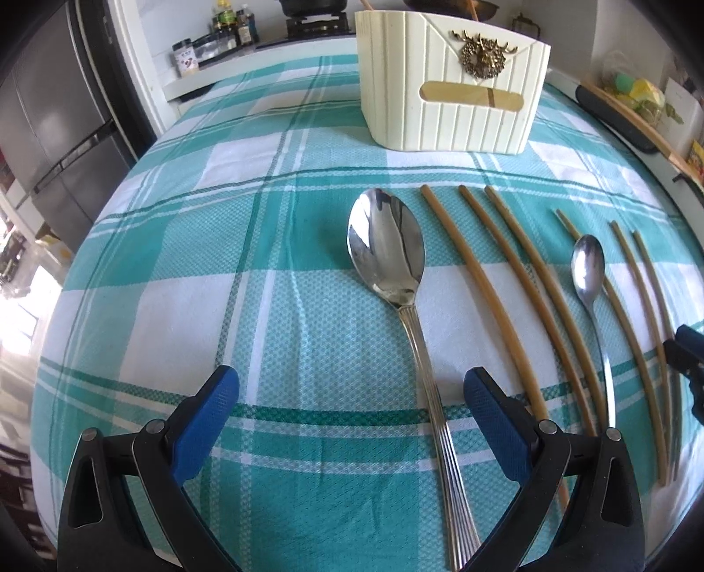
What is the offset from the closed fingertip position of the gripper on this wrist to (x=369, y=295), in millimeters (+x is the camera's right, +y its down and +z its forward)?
(10, -33, 9)

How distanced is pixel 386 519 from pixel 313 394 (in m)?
0.07

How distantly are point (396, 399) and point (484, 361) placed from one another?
4.6cm

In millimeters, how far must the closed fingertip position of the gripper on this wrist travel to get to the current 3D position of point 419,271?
57

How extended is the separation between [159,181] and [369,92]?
23.9 cm

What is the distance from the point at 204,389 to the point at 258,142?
25.0 cm

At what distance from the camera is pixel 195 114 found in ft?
1.16

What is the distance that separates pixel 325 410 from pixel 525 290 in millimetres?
125

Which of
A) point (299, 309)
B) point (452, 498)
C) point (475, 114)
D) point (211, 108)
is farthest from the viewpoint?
point (211, 108)

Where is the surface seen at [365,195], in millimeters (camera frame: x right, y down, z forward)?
(9, -53, 142)

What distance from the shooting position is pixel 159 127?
0.48m

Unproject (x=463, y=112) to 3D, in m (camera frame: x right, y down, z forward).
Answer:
(0.093, -0.147, 0.174)

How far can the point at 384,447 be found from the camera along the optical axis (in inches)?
3.98

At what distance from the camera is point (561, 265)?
0.14 m

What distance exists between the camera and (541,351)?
113mm

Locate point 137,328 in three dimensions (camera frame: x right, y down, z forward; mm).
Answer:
(-141, 24, 139)

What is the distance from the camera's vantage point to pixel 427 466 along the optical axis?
9.5 cm

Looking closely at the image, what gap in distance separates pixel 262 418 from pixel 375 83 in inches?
9.49

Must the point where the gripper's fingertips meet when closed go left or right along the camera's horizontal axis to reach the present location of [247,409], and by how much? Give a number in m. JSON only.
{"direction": "left", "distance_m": 0.048}

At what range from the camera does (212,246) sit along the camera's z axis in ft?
0.55

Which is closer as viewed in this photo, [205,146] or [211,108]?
[205,146]

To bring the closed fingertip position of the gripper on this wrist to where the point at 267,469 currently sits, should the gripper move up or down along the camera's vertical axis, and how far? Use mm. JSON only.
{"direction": "down", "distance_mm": 44}

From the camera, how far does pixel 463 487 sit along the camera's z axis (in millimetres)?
87

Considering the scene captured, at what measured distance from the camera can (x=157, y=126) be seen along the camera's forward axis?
1.568 feet

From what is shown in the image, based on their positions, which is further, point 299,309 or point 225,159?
point 225,159

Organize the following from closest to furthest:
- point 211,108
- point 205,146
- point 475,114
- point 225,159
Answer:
point 475,114 < point 225,159 < point 205,146 < point 211,108

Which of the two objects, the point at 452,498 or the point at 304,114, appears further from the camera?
the point at 304,114
